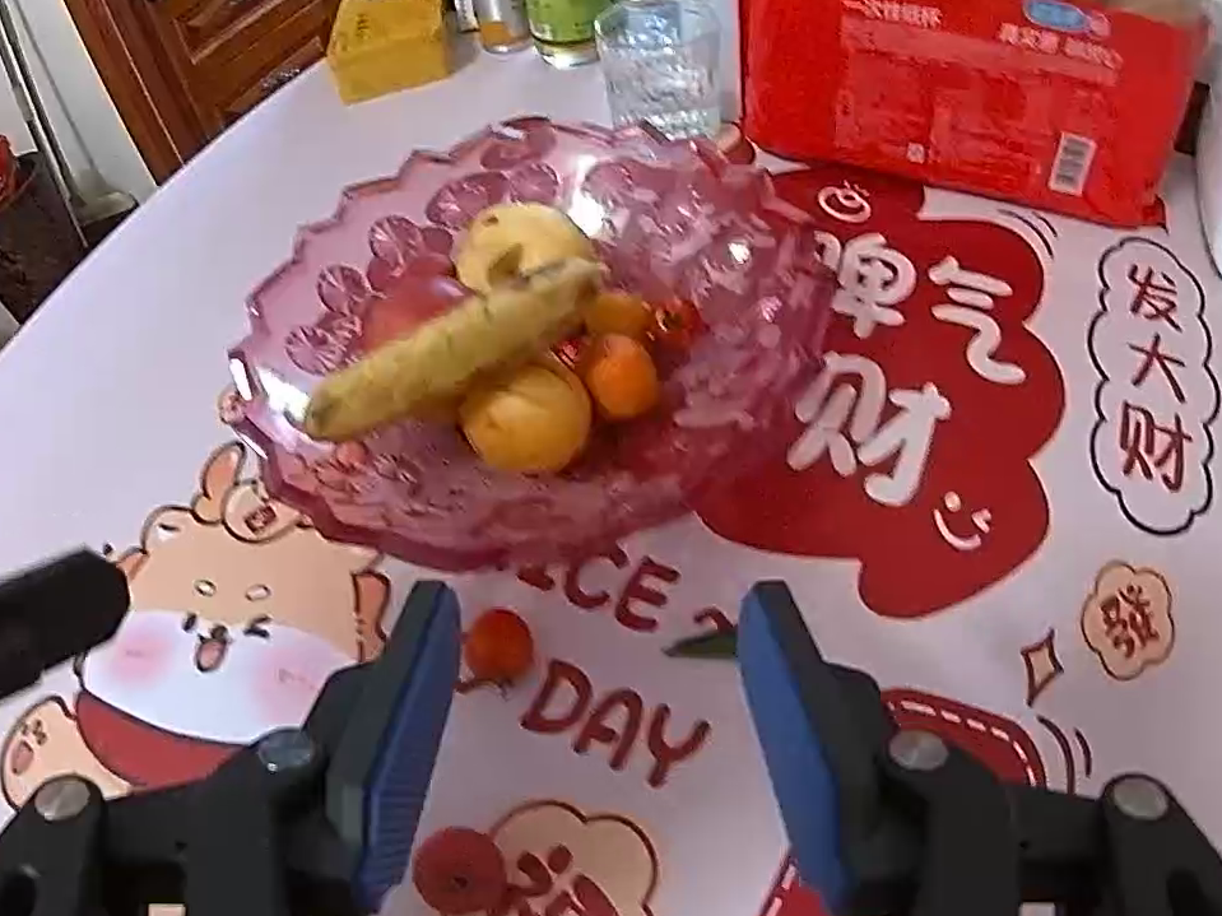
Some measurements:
Question: Is the breadth of the yellow fruit at 528,421 smaller than 2 cm? Yes or no?
Answer: no

Question: closest to cam between the red fruit at 456,869 and the banana?
Answer: In this photo, of the red fruit at 456,869 and the banana, the one closer to the camera is the red fruit.

Question: For the log: distance between the yellow fruit at 528,421 and the red fruit at 456,869?
Answer: The red fruit at 456,869 lies at a distance from the yellow fruit at 528,421 of about 18.0 cm.

